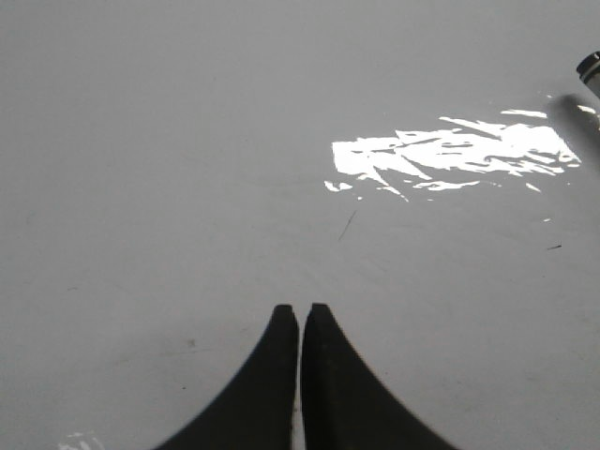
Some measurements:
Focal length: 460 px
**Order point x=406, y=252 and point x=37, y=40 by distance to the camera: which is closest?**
point x=406, y=252

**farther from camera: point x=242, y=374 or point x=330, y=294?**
point x=330, y=294

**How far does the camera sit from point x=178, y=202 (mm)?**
218

